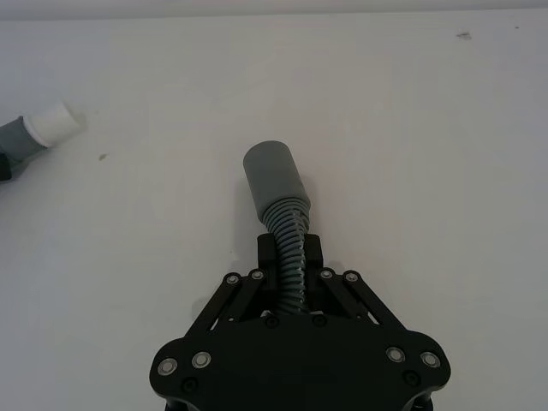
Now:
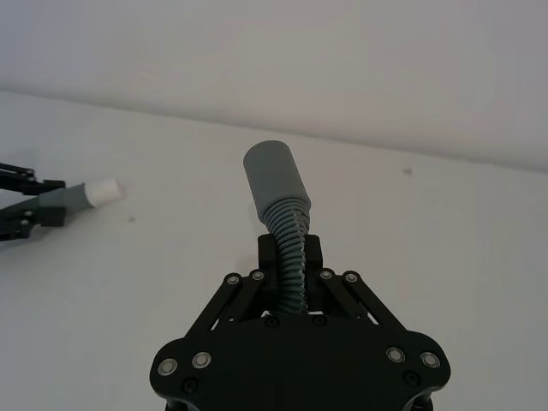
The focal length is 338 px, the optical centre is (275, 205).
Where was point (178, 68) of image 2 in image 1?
out of view
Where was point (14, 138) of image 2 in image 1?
out of view
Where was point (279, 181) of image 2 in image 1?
moved
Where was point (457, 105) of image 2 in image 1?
out of view
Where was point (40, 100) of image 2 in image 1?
out of view
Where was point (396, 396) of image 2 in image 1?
on the gripper
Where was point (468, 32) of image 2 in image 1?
out of view
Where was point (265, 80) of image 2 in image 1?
out of view
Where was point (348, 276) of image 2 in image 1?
on the gripper
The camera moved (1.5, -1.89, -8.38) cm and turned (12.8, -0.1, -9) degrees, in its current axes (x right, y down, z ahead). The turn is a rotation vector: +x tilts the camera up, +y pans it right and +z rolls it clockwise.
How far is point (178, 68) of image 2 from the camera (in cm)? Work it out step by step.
Same point in image 1: out of view, so can't triangulate
Depth ~ 39.2 cm
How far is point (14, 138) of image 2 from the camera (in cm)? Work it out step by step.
Same point in image 1: out of view, so can't triangulate
Depth ~ 40.4 cm
